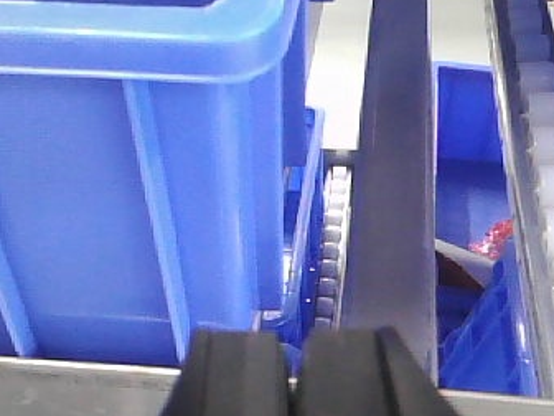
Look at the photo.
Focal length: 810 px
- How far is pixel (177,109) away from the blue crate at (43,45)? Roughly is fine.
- ~0.05 m
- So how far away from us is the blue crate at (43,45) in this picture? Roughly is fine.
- ~0.24 m
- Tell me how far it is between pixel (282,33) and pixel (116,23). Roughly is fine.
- ~0.05 m
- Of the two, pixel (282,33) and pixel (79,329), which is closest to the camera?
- Pixel (282,33)
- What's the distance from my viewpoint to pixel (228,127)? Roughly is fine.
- ~0.26 m
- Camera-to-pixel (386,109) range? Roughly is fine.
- ~0.45 m
